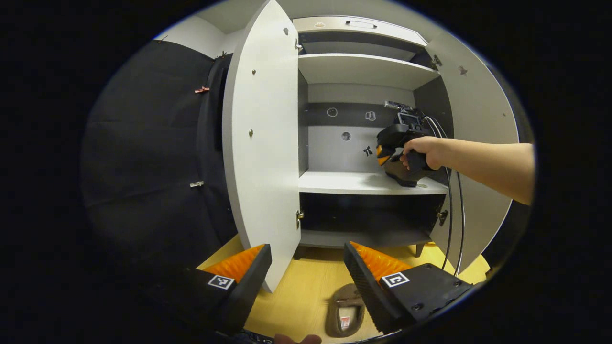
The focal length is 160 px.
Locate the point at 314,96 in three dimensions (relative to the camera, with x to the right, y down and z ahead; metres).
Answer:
(0.037, -0.381, 0.584)

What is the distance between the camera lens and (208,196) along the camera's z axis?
2.734 ft

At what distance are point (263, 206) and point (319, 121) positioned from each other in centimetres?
51.5

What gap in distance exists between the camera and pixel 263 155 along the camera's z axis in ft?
0.680

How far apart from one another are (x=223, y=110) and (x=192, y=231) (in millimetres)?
968

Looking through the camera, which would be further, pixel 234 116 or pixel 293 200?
pixel 293 200

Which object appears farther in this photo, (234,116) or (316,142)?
(316,142)

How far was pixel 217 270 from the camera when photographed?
0.263 feet

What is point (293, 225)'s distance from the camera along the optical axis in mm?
360

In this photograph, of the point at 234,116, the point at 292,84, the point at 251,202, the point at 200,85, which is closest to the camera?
the point at 234,116

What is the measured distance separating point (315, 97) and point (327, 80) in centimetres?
10.0

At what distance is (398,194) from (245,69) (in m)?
0.425

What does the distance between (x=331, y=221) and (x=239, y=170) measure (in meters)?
0.466

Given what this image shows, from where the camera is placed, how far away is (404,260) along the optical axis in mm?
390

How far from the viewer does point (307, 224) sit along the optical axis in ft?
1.724

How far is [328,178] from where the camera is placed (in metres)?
0.475

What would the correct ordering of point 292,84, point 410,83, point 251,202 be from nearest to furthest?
point 251,202, point 292,84, point 410,83

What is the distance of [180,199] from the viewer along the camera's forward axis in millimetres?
642

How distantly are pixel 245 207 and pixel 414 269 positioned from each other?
7.10 inches

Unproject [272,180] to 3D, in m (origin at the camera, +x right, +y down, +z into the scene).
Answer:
(-0.055, 0.012, 0.243)

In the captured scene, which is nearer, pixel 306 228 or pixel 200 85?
pixel 306 228

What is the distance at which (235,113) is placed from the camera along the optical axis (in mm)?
136

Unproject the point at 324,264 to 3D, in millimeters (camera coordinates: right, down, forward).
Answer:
(65, 363, 449)
